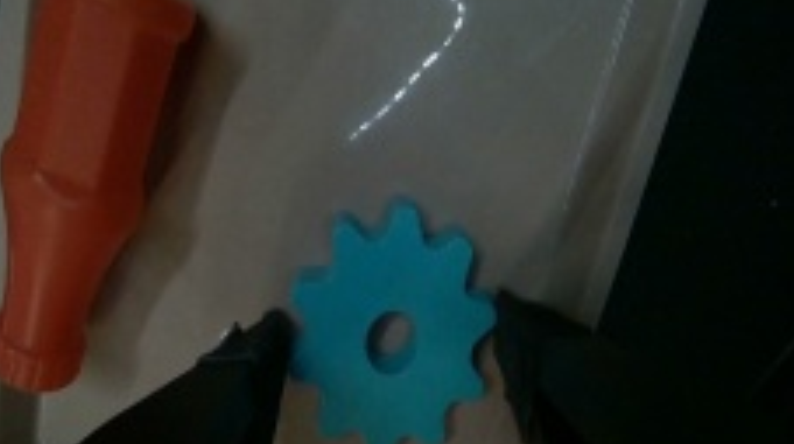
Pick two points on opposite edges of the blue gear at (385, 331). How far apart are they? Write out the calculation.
True size ≈ 4.5 cm
Edges: (307, 328), (482, 335)
Size in the image = √((482 - 307)² + (335 - 328)²) = 175 px
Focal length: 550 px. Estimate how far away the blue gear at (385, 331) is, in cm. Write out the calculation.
Depth = focal length × true size / size in the image = 550 × 4.5 / 175 = 14.1 cm
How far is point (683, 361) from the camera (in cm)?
15.7
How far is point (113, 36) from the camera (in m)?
0.102
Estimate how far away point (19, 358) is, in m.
0.117
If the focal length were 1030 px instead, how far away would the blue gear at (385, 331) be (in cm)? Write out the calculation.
Depth = focal length × true size / size in the image = 1030 × 4.5 / 175 = 26.5 cm
